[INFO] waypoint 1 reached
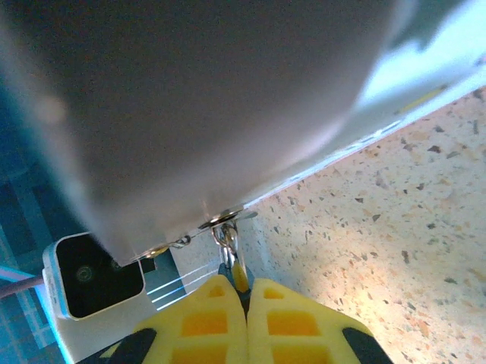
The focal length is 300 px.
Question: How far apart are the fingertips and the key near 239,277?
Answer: That's about 0.4 inches.

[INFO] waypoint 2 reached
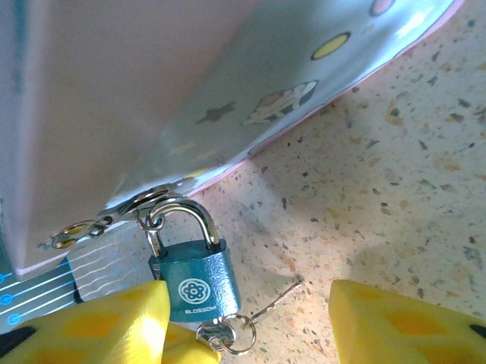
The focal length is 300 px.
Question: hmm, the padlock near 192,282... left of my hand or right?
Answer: Should be left.

